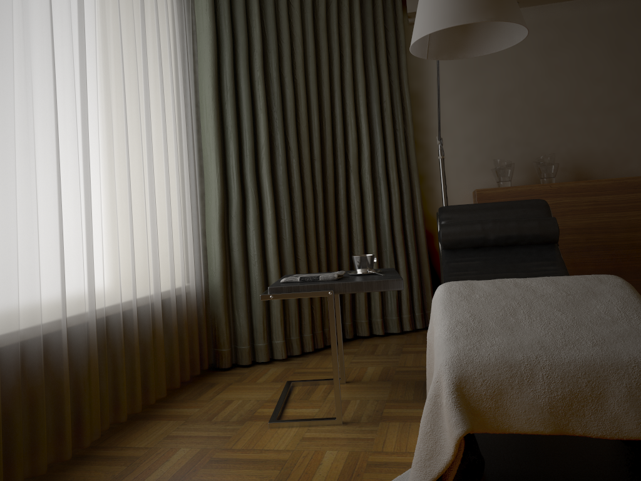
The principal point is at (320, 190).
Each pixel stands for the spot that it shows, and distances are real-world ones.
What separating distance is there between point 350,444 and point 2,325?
1158 mm

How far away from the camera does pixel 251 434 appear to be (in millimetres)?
2012

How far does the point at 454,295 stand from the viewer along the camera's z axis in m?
1.77

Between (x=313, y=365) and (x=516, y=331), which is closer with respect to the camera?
(x=516, y=331)

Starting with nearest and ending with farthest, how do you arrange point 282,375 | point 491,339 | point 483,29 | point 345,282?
point 491,339 < point 345,282 < point 483,29 < point 282,375

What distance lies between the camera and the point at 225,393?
101 inches

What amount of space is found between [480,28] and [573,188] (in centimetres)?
150

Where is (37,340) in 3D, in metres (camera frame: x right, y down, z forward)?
(-0.88, 0.47, 1.72)

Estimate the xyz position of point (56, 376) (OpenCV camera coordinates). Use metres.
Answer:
(-0.86, 0.61, 1.81)

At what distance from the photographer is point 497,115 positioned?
3.90 meters

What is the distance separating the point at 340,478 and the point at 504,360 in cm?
60

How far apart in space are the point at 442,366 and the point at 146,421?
1359mm

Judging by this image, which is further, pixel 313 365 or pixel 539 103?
pixel 539 103

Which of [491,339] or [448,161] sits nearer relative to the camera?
[491,339]

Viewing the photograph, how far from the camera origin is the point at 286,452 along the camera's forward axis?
1.83 metres

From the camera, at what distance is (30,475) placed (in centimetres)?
168

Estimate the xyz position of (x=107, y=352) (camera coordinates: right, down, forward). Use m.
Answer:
(-0.82, 0.63, 2.13)

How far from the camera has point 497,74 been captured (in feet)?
12.8

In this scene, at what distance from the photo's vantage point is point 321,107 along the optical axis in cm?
348

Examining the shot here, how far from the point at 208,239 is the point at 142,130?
2.57ft

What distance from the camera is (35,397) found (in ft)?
5.60

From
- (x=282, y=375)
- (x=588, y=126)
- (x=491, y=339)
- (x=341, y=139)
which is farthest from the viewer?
(x=588, y=126)

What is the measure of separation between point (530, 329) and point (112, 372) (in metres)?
1.55
